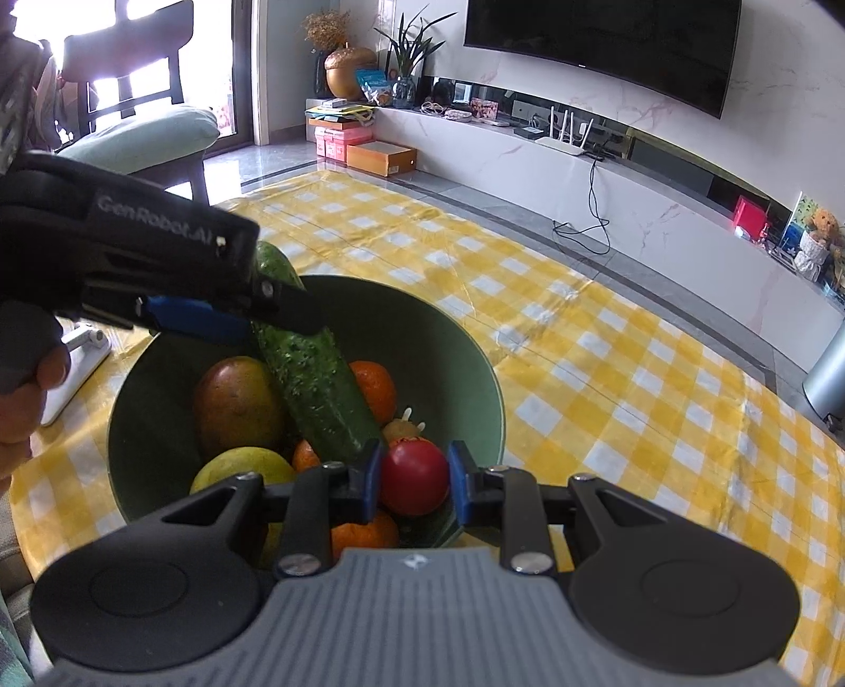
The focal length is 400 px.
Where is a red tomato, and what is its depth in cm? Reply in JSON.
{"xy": [414, 475], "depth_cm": 18.9}
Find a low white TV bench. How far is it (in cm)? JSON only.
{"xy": [607, 196], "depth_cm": 134.2}
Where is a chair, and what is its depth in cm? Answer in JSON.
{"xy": [142, 121], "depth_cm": 58.8}
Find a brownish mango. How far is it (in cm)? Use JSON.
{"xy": [237, 405], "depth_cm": 19.8}
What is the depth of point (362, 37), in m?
1.809
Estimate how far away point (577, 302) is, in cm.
39.3
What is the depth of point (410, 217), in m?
0.507
